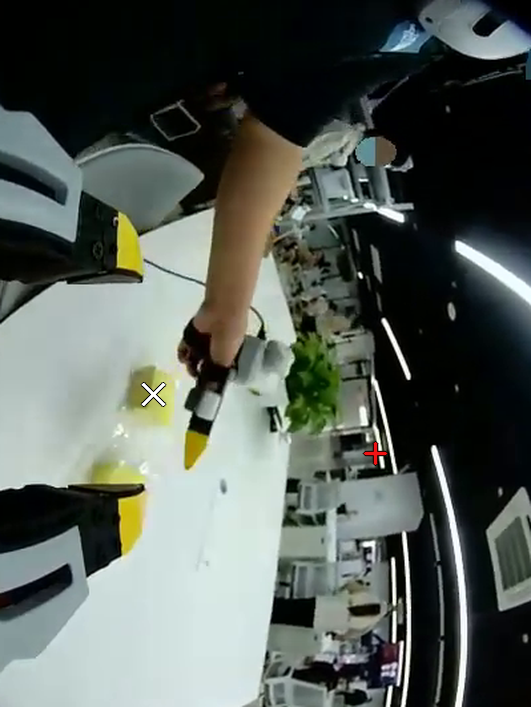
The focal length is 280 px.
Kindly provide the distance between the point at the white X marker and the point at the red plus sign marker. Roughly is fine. Looks like 596 cm.
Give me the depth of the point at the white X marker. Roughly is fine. Depth: 42 cm.
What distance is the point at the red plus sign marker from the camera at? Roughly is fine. Around 540 cm.
